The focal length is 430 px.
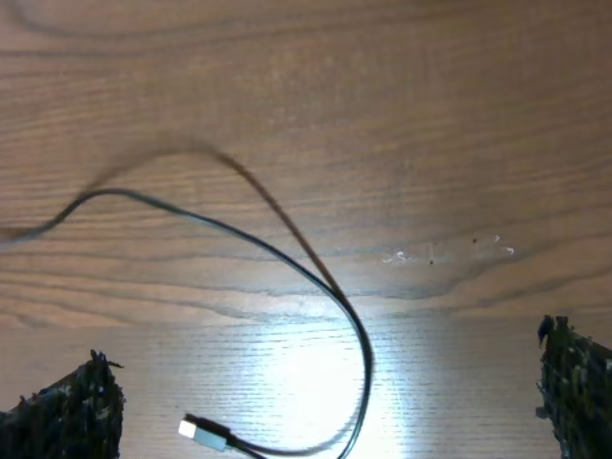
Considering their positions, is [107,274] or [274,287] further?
[107,274]

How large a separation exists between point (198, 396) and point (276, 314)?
0.099 meters

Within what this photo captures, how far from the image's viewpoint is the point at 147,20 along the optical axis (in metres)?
0.295

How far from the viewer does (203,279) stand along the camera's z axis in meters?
0.323

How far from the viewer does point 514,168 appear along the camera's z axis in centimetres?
26.4

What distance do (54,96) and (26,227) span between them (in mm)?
107

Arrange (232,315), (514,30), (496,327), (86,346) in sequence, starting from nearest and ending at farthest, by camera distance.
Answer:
1. (514,30)
2. (496,327)
3. (232,315)
4. (86,346)

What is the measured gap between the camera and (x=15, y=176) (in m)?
0.341

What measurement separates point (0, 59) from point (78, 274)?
171 millimetres

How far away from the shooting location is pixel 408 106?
271 mm

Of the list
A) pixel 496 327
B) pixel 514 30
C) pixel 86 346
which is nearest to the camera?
pixel 514 30

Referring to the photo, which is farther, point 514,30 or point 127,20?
point 127,20

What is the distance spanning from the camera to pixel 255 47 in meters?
0.283

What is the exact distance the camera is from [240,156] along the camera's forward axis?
29.9 centimetres

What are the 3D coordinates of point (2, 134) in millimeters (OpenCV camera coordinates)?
(-235, -74, 336)

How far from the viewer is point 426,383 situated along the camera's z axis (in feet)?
0.993

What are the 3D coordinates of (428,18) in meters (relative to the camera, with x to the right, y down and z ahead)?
(0.075, -0.128, 0.258)

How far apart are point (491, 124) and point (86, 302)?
1.072 ft

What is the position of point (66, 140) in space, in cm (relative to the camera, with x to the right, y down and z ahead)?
(-17.9, -6.6, 32.5)

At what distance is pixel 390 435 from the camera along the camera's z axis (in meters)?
0.316

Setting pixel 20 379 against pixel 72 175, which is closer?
pixel 72 175

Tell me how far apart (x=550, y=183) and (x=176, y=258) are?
25.9 centimetres

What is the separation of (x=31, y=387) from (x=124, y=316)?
12.2 cm
